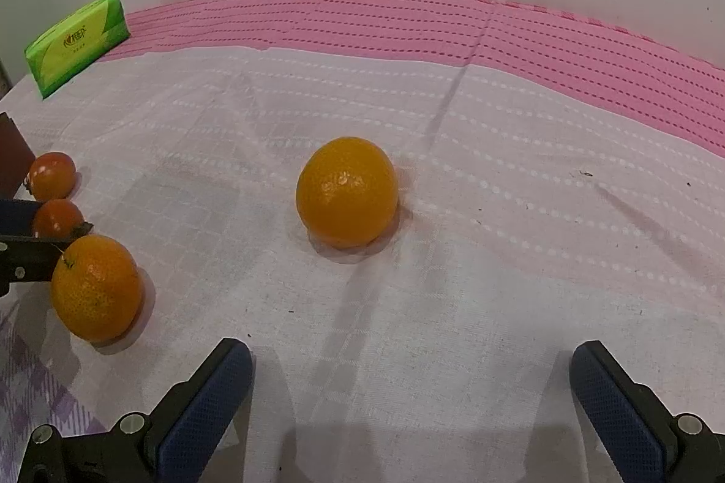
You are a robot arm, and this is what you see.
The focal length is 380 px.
The distance between the lens and the orange @ (x=346, y=187) is 11.8 cm.
The width across the orange @ (x=346, y=187) works out to 3.5 cm.
